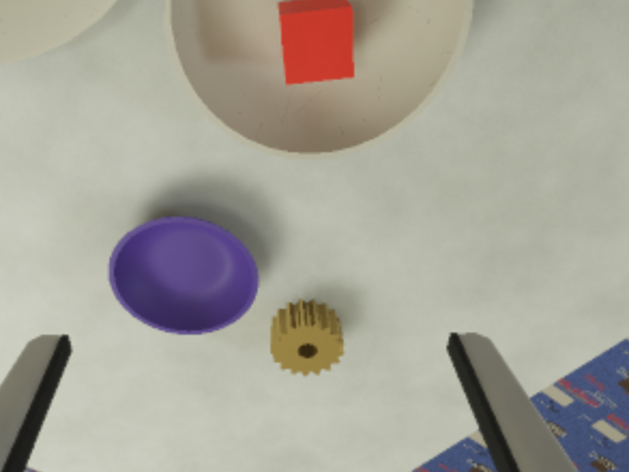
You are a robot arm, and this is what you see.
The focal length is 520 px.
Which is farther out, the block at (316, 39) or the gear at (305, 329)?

the gear

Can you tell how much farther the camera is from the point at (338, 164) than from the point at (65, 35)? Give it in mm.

64 millimeters

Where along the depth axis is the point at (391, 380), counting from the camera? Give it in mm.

344 millimeters

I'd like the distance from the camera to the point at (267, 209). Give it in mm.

263 millimeters

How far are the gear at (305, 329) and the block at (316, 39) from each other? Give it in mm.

157 millimeters

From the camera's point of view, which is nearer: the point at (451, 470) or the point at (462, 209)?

the point at (462, 209)

